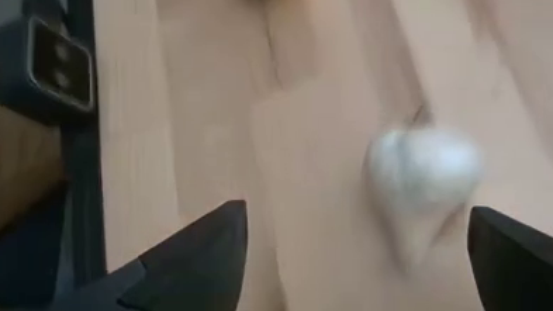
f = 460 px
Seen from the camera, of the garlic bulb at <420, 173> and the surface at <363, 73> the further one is the surface at <363, 73>.
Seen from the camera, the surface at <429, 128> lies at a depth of 220mm.
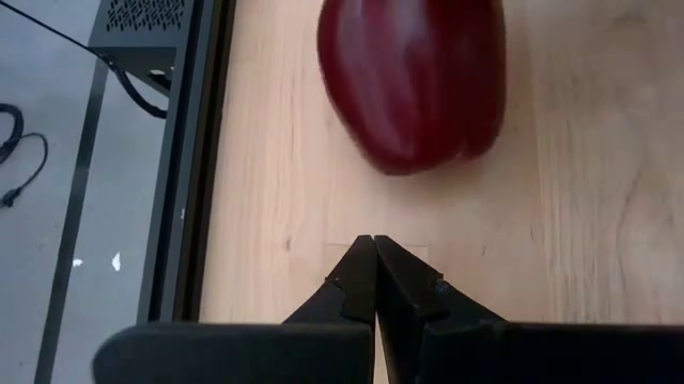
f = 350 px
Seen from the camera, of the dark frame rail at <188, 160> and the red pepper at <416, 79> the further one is the dark frame rail.
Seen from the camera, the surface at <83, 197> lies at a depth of 1274mm.
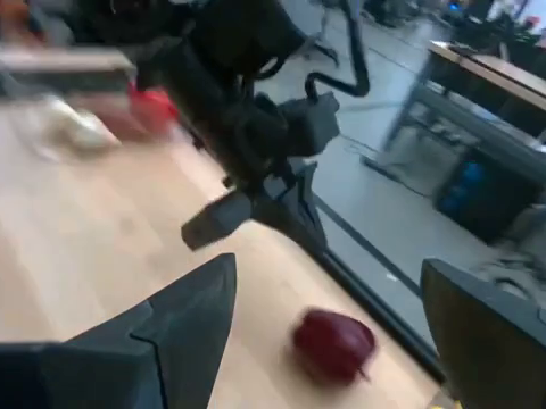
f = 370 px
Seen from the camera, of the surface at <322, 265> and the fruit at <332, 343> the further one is the surface at <322, 265>.
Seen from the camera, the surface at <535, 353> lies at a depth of 60mm.
